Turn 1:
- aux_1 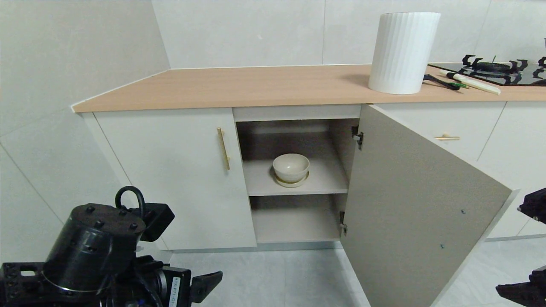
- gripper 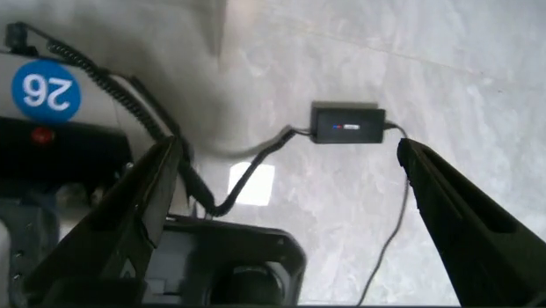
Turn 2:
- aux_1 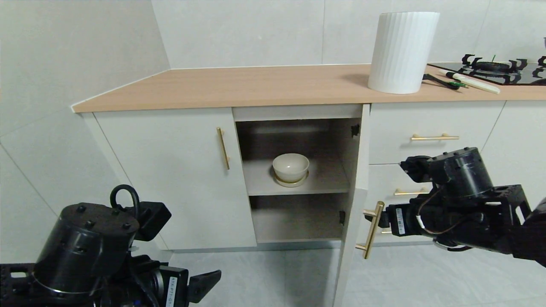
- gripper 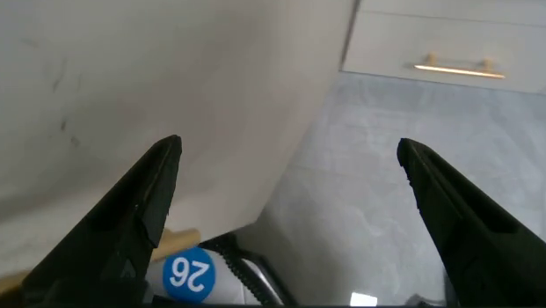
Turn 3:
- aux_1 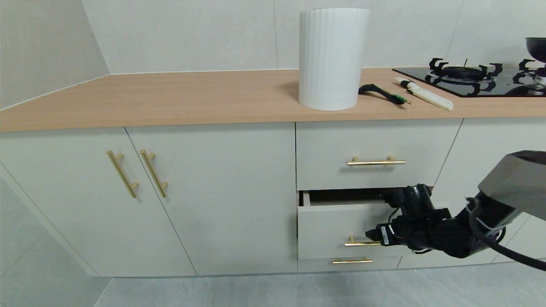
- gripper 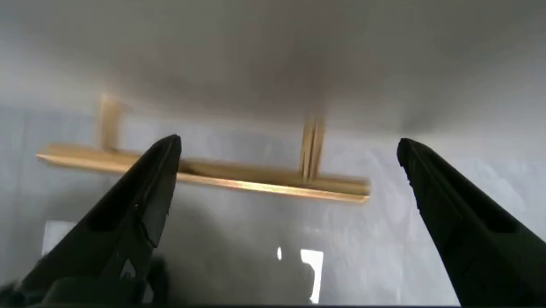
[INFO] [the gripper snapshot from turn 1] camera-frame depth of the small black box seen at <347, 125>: 77.0 cm
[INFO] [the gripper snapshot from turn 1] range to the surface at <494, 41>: 82.7 cm
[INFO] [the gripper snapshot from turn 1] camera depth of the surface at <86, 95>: 47.2 cm
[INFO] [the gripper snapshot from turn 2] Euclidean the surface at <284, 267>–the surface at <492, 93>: 66.1 cm
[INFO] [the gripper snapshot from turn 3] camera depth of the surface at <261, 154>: 56.5 cm
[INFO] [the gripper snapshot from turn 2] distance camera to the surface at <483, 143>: 69.6 cm
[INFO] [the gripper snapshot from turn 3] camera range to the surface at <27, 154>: 59.4 cm
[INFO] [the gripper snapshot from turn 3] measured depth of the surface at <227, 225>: 57.7 cm
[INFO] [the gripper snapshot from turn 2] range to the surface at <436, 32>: 46.1 cm
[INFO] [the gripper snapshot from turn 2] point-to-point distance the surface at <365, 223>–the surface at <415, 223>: 11.8 cm
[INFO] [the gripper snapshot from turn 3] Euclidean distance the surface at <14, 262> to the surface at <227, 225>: 46.6 cm
